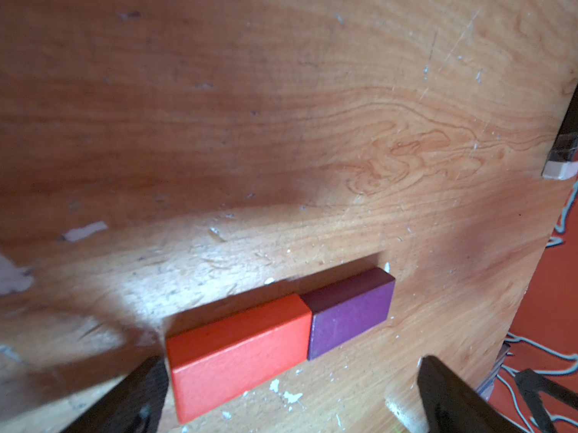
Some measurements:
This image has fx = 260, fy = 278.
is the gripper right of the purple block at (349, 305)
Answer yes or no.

No.

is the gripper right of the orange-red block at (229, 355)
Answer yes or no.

Yes.

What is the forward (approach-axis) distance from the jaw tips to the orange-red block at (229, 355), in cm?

0.5 centimeters or so.

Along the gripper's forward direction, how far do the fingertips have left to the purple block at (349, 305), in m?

About 0.038 meters, forward only.

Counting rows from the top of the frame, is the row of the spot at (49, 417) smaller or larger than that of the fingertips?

The row number is larger for the spot at (49, 417).

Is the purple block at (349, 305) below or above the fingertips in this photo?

The purple block at (349, 305) appears above the fingertips in the photo.

